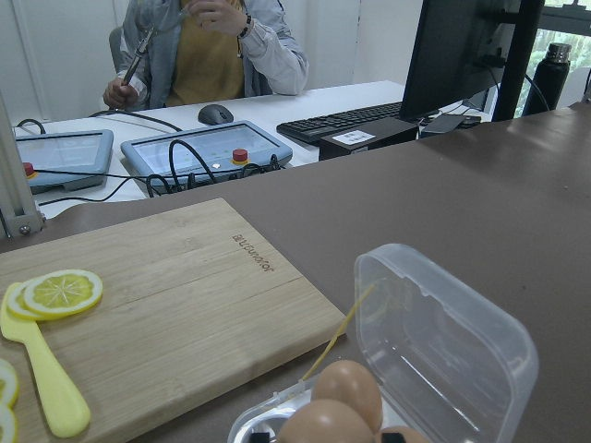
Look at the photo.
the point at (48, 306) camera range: 0.338 meters.
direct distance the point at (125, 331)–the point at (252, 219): 0.216 meters.
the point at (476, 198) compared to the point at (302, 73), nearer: The point at (476, 198).
